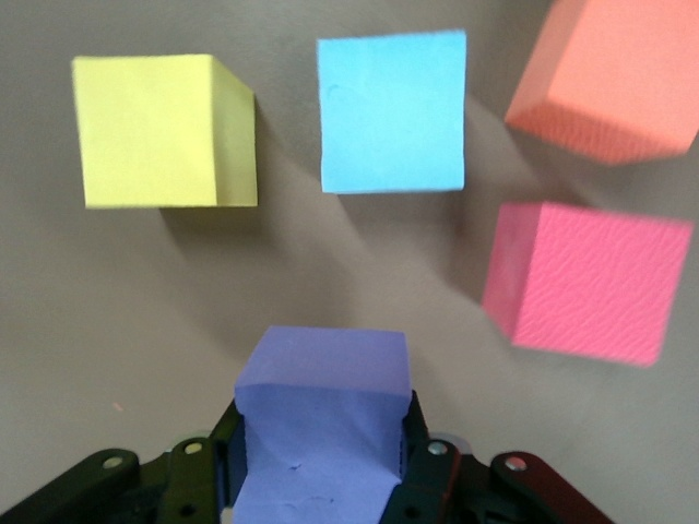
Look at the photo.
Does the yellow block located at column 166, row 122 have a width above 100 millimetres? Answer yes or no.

no

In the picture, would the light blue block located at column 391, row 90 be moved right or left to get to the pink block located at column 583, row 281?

right

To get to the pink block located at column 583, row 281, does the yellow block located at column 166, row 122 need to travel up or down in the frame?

down

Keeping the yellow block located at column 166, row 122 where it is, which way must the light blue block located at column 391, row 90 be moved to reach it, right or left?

left

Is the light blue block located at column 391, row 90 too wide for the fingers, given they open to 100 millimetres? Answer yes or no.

no

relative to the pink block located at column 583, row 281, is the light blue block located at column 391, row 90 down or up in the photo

up

